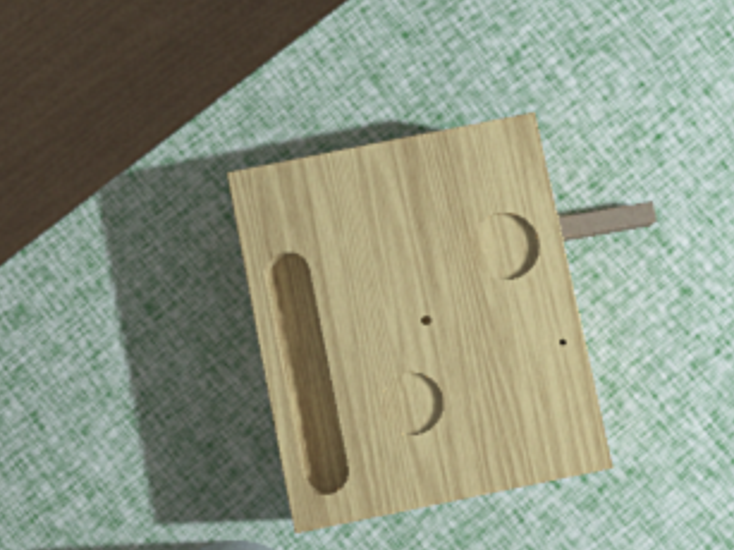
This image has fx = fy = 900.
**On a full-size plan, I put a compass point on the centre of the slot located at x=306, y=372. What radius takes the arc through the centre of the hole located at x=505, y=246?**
Around 14 cm.

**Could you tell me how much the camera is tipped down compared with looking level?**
Around 82 degrees.

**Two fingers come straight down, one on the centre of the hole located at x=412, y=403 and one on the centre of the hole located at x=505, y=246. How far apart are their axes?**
Around 11 cm.

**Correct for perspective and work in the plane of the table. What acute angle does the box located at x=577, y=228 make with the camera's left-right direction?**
Around 10 degrees.

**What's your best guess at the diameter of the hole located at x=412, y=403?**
Around 4 cm.

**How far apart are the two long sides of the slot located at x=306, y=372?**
Around 3 cm.

